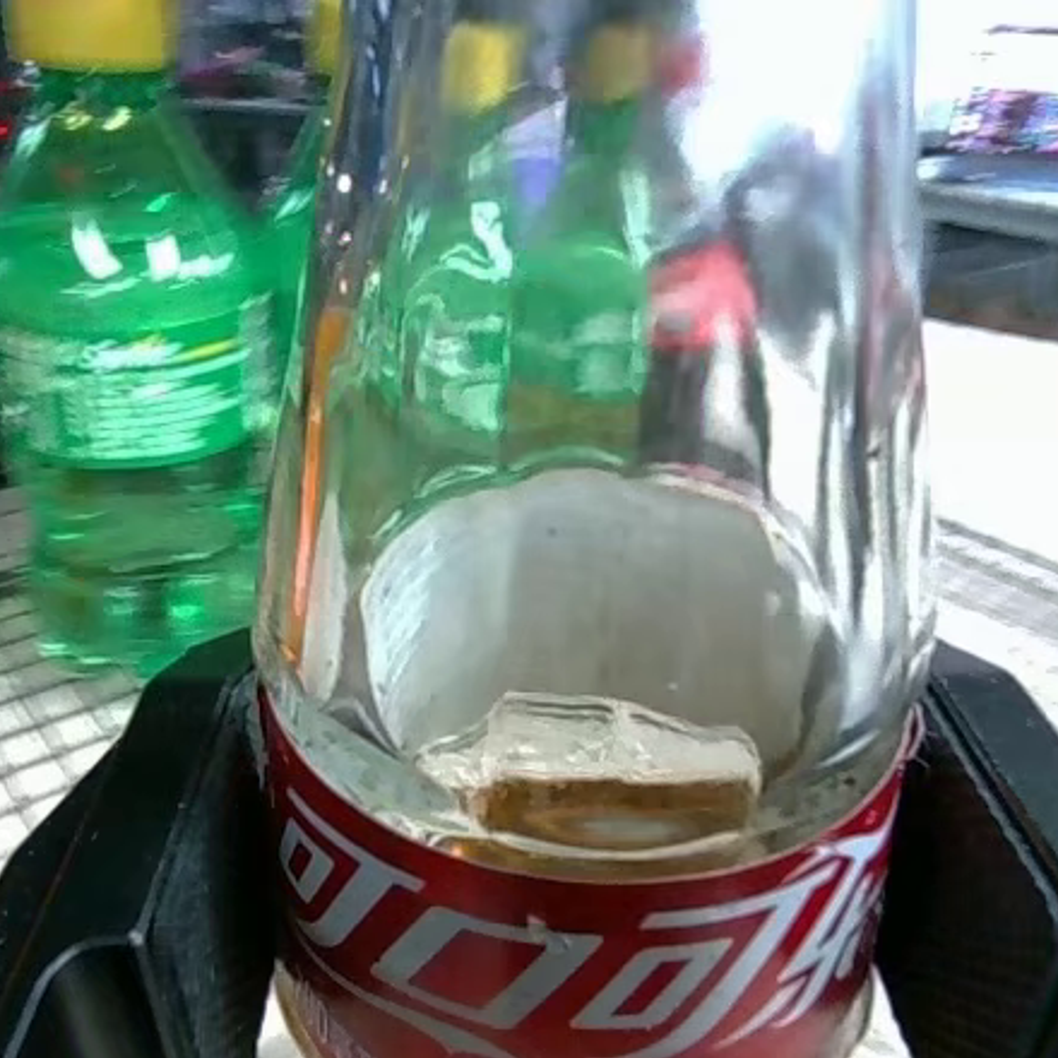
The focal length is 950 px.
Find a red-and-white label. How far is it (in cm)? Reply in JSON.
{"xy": [503, 1011], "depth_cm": 6.2}
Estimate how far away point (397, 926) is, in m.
0.063
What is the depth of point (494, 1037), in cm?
6.2
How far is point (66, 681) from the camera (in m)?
0.251
